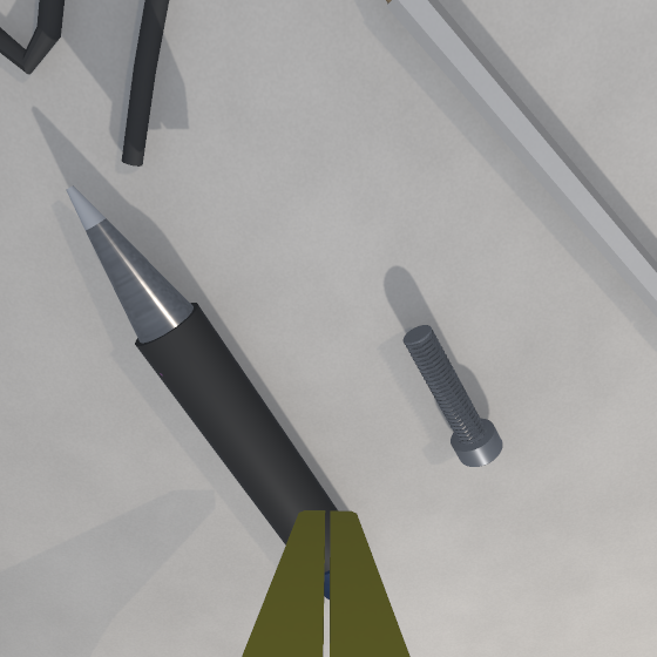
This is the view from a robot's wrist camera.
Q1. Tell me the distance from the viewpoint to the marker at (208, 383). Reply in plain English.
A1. The depth of the marker at (208, 383) is 14.1 centimetres.

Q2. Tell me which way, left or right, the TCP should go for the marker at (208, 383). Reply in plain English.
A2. To line up with the marker at (208, 383), the gripper must shift left.

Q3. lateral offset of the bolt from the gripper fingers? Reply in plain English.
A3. To line the gripper up with the bolt, it needs to move 3.1 centimetres right.

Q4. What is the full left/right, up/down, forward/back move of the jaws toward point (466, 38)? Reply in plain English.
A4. To land the fingertips on point (466, 38), translate the gripper 2.8 centimetres right, 8.9 centimetres up and 3.9 centimetres forward.

